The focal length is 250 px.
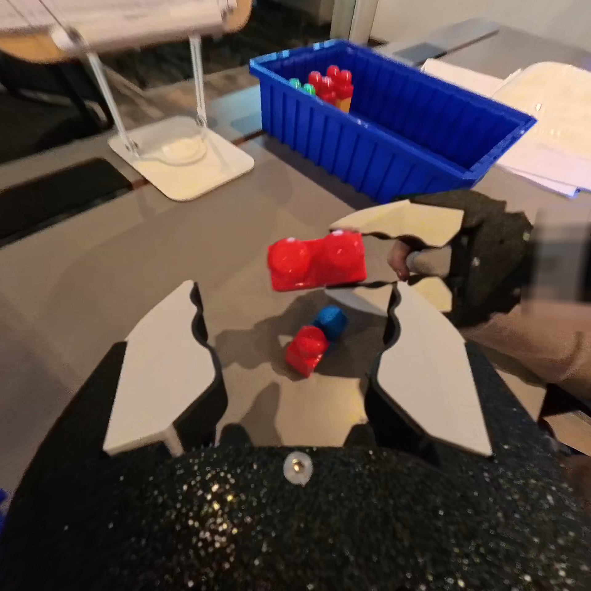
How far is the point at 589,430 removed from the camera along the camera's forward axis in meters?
0.988

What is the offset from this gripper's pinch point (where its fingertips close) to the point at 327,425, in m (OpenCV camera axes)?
(0.030, 0.134, 0.094)

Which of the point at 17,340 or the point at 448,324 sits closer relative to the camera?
the point at 448,324

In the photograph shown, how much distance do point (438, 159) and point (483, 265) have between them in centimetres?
45.1

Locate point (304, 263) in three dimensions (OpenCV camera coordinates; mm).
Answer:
(5, -19, 150)

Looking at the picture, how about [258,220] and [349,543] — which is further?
[258,220]

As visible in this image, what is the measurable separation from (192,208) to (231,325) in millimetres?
208

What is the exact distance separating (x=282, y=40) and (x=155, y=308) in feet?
13.992

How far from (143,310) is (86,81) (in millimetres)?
1351

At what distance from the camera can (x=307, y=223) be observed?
382 mm

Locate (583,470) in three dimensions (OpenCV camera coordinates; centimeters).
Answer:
(26.5, 16.1, 22.8)

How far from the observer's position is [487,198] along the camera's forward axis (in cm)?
17.6

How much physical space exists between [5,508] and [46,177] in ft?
1.401

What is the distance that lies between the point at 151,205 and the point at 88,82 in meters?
1.190

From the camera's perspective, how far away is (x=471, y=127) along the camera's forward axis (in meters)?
0.464

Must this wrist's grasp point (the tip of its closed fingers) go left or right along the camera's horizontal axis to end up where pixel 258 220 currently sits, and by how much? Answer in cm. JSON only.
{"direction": "left", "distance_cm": 5.7}

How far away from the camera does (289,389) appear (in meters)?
0.252

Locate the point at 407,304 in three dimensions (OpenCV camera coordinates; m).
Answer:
(0.047, 0.004, 0.104)

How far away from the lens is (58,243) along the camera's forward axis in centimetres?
32.1

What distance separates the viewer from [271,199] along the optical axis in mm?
404

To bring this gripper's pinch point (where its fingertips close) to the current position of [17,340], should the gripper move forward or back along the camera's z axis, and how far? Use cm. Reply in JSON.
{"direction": "forward", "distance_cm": 10.9}

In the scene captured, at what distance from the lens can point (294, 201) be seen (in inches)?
16.03

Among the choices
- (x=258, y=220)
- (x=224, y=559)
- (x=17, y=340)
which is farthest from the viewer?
(x=258, y=220)

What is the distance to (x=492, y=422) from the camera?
62mm

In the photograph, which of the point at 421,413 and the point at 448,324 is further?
the point at 448,324

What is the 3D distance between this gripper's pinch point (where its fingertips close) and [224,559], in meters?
0.117

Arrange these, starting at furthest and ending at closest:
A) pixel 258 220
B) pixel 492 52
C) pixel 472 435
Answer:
pixel 492 52 → pixel 258 220 → pixel 472 435
